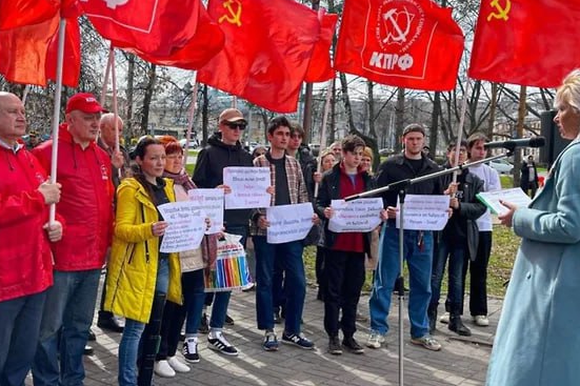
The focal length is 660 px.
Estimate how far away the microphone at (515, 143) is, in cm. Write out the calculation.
Opposite edges: (487, 147), (545, 141)
Actual span parallel to the image plane ≈ 35.1 cm
Span in the image = √((545 - 487)² + (147 - 141)²) = 58 px
Depth = focal length × actual span / span in the image = 660 × 35.1 / 58 = 399.4 cm
